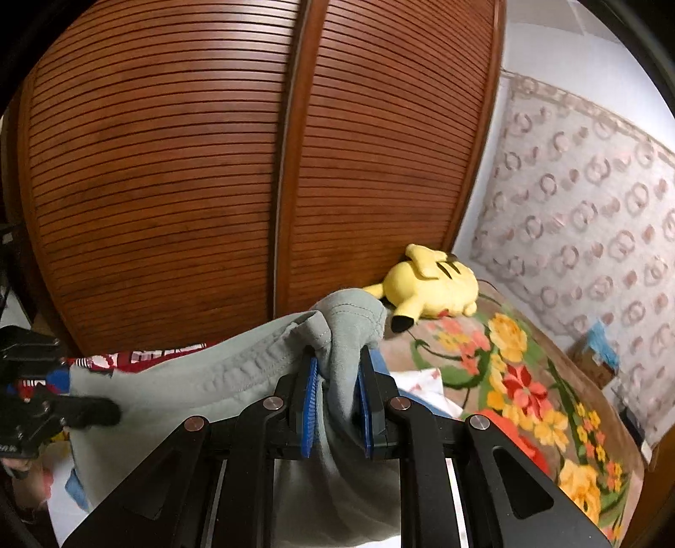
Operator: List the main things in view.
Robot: Gripper, grey cloth, plush toy, floral bedding, slatted wooden doors, patterned curtain
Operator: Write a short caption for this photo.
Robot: A robotic gripper lifts a piece of fabric above a bed in a bedroom.
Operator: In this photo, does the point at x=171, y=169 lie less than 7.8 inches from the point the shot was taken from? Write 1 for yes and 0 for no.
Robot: 0
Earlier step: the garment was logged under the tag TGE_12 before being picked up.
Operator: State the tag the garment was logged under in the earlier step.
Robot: The garment was logged under the tag TGE_12.
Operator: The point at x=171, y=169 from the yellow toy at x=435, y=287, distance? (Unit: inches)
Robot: ~31.0 inches
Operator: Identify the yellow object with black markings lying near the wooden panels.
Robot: It is a plush toy that looks like Pikachu.
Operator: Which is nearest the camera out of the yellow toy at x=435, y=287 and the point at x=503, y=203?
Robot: Should be the yellow toy at x=435, y=287.
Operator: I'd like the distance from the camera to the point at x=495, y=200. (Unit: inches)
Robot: 61.5 inches.
